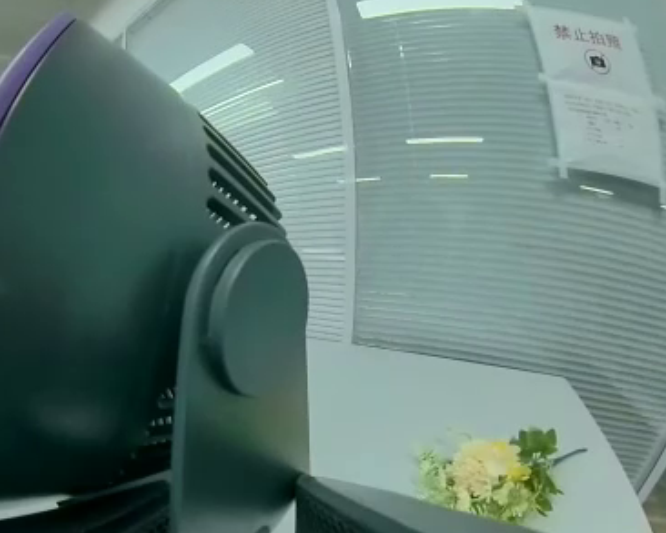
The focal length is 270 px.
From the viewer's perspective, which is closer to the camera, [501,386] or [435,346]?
[501,386]

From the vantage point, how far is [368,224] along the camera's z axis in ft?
2.708

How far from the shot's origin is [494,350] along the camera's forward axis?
72.2 cm

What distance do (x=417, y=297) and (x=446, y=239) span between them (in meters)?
0.171

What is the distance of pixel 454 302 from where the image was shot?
75.7 cm

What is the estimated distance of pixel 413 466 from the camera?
1.050ft

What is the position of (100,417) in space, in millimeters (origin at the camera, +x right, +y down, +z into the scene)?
(-54, 34, 43)

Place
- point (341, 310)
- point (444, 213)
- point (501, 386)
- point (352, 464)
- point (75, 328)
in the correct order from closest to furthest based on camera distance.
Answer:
point (75, 328)
point (352, 464)
point (501, 386)
point (444, 213)
point (341, 310)

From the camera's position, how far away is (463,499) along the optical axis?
0.715ft

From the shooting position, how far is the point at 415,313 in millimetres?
791

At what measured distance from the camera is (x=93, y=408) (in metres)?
0.042

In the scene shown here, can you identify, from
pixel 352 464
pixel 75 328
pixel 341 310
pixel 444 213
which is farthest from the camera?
pixel 341 310

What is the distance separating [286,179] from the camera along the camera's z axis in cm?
89.5

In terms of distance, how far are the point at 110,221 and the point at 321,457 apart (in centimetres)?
38.9

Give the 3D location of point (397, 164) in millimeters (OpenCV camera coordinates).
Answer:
(180, -278, 793)

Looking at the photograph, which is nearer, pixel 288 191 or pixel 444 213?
pixel 444 213

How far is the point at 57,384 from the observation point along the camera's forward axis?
3.6cm

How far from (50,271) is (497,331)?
860 mm

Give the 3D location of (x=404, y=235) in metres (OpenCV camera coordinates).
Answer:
(0.196, -0.086, 0.796)

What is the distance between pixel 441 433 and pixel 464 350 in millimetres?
395

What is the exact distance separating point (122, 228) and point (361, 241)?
0.790 metres

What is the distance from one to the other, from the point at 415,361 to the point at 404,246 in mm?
307

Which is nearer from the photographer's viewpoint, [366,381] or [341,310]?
[366,381]
